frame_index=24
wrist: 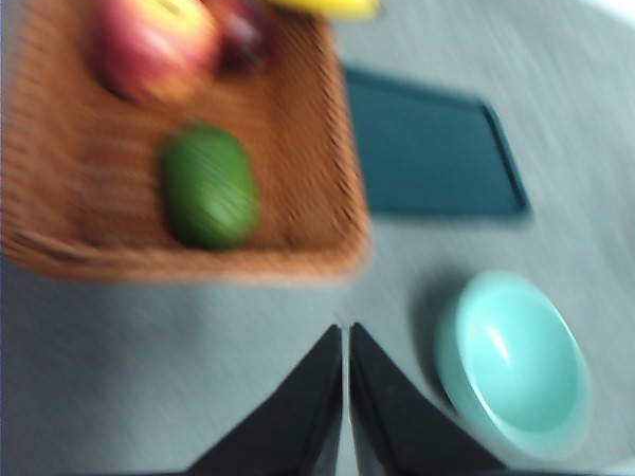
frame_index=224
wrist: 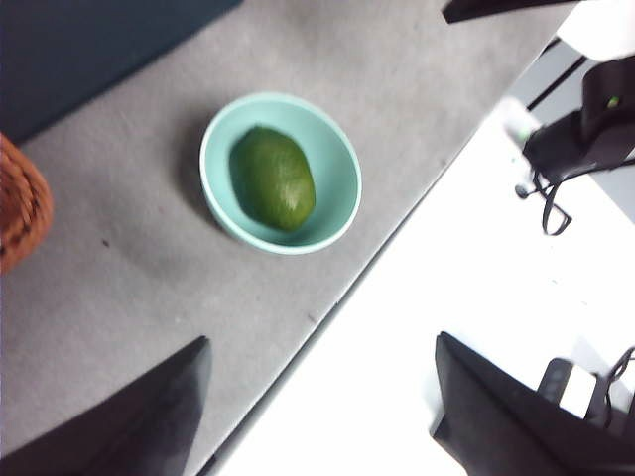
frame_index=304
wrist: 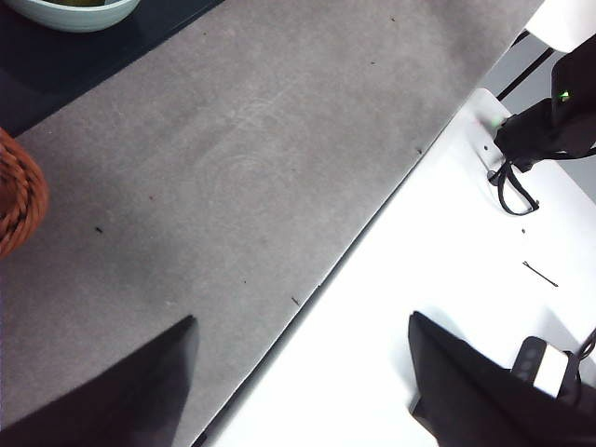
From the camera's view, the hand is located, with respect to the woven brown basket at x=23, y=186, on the right.
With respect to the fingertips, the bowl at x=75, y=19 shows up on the left side of the frame.
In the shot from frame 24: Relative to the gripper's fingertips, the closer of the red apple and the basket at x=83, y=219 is the basket.
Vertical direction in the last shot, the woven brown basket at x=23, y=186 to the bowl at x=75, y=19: up.
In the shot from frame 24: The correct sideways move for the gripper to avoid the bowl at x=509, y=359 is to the left.
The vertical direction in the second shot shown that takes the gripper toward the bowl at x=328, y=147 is up.
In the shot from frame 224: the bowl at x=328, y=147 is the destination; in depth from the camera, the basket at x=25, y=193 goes farther
